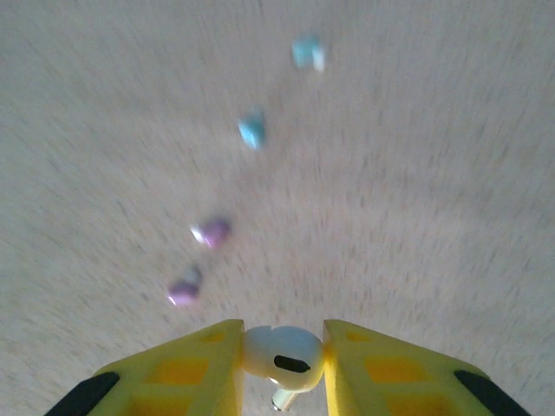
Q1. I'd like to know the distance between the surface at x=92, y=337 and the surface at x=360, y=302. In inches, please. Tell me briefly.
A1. I get 8.2 inches.

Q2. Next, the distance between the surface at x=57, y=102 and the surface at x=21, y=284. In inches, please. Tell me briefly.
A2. Close to 6.1 inches.

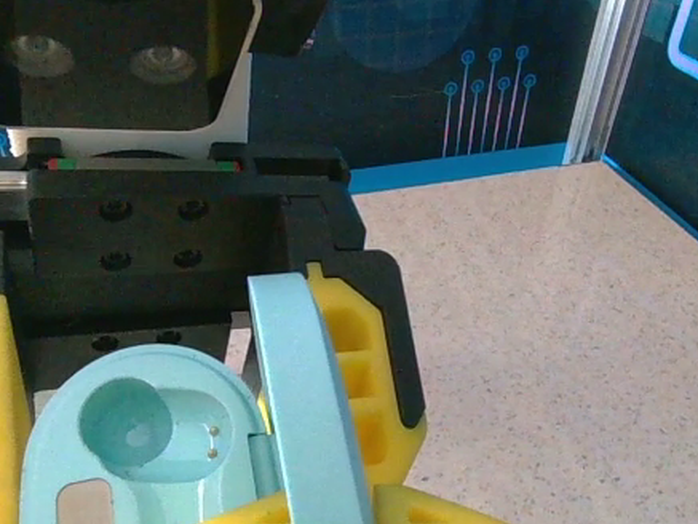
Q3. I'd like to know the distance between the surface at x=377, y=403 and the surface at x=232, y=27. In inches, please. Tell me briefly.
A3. I get 3.0 inches.

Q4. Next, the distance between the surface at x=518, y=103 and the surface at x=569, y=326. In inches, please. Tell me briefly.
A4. Close to 14.9 inches.

